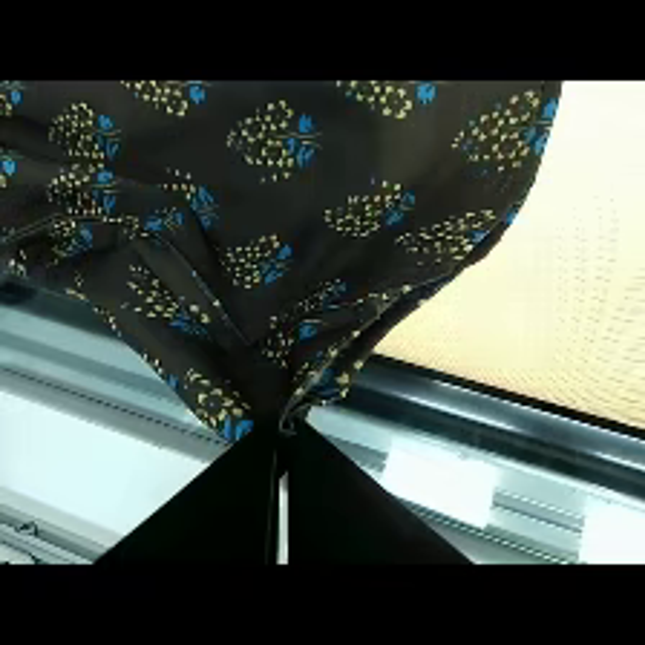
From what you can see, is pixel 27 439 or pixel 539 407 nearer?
pixel 539 407

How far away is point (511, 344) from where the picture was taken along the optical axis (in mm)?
262

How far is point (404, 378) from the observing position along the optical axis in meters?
0.29

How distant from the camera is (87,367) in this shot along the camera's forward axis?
0.35 m

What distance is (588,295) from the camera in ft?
0.81

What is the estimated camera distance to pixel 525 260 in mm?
250

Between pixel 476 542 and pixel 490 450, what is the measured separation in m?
0.04

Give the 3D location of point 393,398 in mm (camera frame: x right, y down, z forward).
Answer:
(50, 18, 291)

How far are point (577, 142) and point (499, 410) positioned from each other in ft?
0.35

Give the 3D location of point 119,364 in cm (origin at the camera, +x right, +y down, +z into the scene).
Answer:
(-8.4, 0.3, 34.4)

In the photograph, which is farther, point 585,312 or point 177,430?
point 177,430

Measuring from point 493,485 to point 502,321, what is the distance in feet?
0.24

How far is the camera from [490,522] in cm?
28.8

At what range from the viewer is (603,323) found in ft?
0.81

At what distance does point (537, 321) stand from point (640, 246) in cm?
4.3

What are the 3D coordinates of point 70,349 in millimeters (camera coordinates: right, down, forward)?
(-112, -5, 354)

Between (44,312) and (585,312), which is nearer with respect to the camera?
(585,312)

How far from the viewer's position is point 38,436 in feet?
1.25

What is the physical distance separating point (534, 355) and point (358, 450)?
8.9 cm

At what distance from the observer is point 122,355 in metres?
0.34

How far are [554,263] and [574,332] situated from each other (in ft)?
0.09
